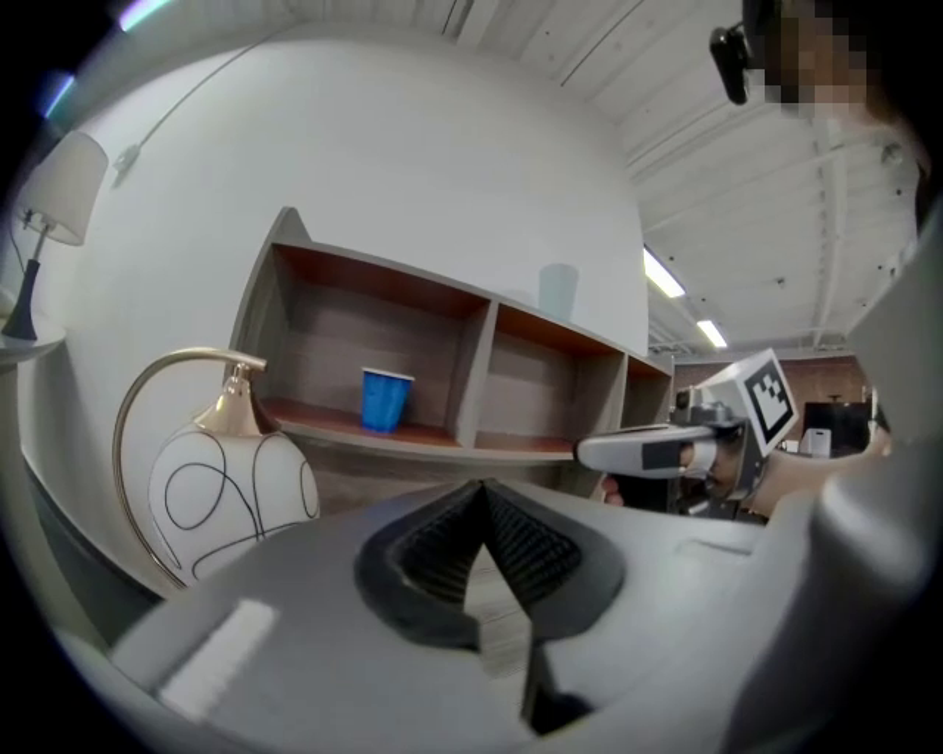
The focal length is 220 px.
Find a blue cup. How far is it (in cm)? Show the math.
Location: (386, 398)
Endpoints: (362, 398), (405, 406)
Apparent size = √((405 - 362)² + (406 - 398)²) = 44 px
Real size ≈ 5.7 cm
Distance = focal length · real size / apparent size = 220 · 5.7 / 44 = 28.5 cm
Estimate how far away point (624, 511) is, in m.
0.060
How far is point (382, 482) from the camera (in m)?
0.358
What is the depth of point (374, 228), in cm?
35.8
